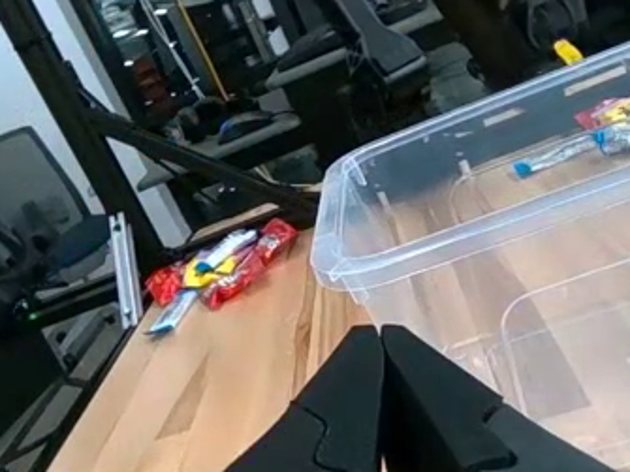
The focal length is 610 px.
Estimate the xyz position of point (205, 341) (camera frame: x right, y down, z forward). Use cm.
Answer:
(-10.5, 10.2, 59.3)

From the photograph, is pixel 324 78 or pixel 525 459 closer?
pixel 525 459

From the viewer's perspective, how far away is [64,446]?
0.516m

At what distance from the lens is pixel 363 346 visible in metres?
0.094

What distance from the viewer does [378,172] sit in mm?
390

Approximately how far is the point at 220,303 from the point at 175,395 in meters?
0.160

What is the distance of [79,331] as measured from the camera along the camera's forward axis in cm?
328.9

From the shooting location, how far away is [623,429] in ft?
0.866

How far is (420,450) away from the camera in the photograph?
0.076 meters

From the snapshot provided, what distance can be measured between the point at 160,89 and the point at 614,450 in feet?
12.605

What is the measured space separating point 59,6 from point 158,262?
11.261ft

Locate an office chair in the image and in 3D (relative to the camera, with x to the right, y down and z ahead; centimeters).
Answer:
[27, 187], at (-150.6, -25.5, 321.9)

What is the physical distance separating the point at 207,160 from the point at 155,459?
0.404m

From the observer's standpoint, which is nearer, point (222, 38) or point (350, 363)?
point (350, 363)

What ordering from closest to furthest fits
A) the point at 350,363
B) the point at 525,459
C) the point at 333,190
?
the point at 525,459 → the point at 350,363 → the point at 333,190

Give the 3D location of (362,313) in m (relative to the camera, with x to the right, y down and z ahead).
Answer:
(0.041, 0.066, 0.522)

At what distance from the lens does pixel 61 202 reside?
3.336 metres

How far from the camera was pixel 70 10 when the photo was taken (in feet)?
12.179
